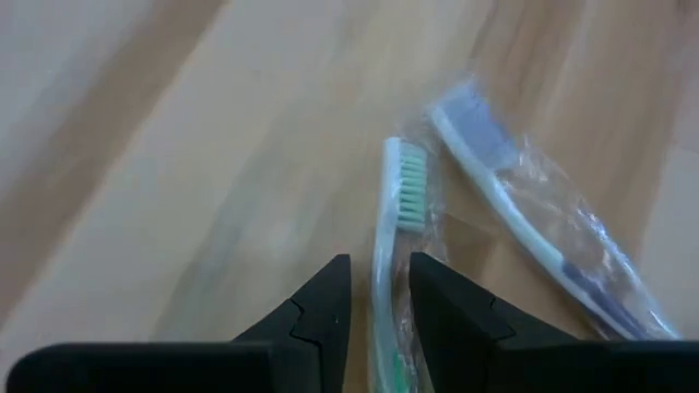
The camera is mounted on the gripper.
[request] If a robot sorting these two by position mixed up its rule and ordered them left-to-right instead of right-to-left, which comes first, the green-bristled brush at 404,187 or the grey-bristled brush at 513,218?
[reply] the green-bristled brush
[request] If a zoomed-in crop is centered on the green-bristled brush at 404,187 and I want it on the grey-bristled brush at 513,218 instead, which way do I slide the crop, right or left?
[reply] right
